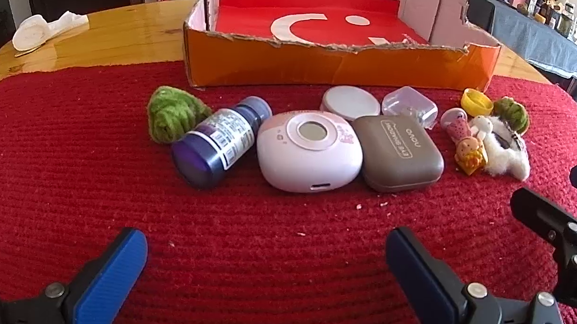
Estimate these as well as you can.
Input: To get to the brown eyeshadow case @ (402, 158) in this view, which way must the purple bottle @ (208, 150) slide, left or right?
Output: Right.
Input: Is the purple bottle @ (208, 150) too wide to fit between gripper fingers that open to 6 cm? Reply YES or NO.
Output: NO.
